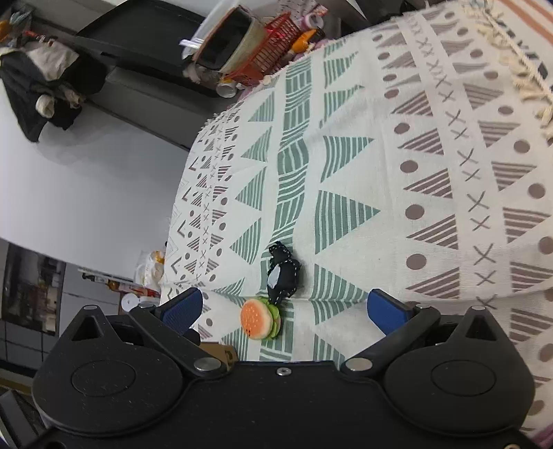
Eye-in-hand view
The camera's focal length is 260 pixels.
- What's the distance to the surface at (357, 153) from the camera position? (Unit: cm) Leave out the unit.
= 26
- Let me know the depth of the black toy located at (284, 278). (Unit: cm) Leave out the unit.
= 25
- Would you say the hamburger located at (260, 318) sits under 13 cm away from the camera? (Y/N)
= N
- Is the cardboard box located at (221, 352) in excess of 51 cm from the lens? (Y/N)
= N
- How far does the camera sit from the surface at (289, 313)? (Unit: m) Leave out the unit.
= 0.27
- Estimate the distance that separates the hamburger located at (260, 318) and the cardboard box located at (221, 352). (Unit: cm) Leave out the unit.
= 9
